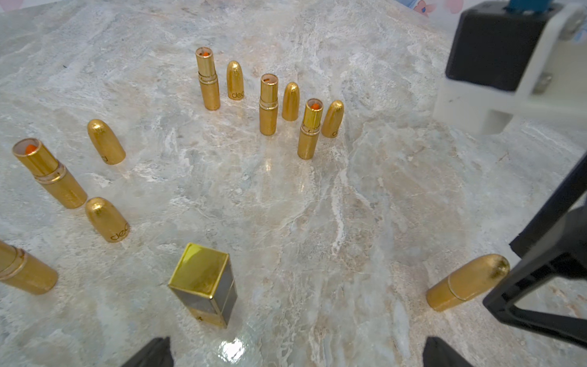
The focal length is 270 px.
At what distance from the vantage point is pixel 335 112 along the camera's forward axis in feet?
0.948

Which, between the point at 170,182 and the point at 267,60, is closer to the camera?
the point at 170,182

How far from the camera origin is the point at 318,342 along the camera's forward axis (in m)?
0.188

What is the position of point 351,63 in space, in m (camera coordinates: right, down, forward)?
(0.087, -0.168, 0.406)

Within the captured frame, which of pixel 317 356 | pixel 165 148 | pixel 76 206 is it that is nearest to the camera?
pixel 317 356

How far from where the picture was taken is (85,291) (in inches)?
7.56

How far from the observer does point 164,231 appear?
0.736 ft

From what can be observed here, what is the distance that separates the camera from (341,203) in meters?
0.260

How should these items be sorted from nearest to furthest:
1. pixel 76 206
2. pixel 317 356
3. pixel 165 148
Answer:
pixel 317 356 < pixel 76 206 < pixel 165 148

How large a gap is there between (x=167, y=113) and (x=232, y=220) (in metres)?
0.150

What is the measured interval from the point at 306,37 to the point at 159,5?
23.3 cm

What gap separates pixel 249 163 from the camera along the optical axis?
0.277 metres

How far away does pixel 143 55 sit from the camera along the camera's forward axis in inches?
14.07

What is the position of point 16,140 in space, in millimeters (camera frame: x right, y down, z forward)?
(-264, -38, 262)

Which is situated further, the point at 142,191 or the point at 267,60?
the point at 267,60

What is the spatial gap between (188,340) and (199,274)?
8.0cm

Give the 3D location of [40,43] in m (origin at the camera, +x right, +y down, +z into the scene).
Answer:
(-0.316, -0.164, 0.348)

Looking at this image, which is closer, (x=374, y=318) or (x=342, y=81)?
(x=374, y=318)

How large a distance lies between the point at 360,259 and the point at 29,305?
24.4cm

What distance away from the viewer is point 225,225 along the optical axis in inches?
9.21

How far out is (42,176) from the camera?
19.6 cm

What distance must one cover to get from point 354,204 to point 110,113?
272 mm

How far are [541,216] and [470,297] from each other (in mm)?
65
